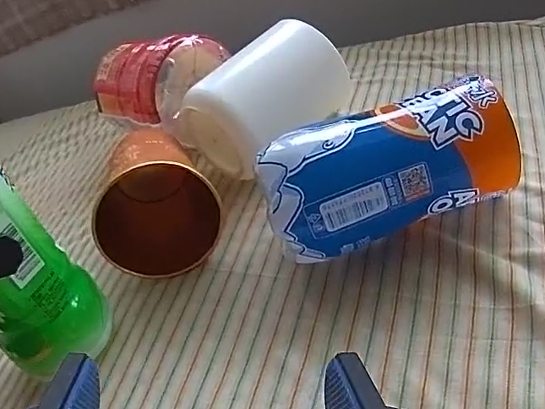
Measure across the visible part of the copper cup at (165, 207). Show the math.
True size ≈ 7.0 cm
Edges: (103, 190), (220, 222)
Size in the image = √((220 - 103)² + (222 - 190)²) = 121 px
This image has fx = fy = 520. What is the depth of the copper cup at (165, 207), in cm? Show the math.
Depth = focal length × true size / size in the image = 520 × 7.0 / 121 = 30.1 cm
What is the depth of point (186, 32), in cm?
57.0
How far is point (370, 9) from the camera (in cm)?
48.1
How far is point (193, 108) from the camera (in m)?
0.308
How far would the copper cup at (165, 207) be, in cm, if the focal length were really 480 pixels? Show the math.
Depth = focal length × true size / size in the image = 480 × 7.0 / 121 = 27.8 cm
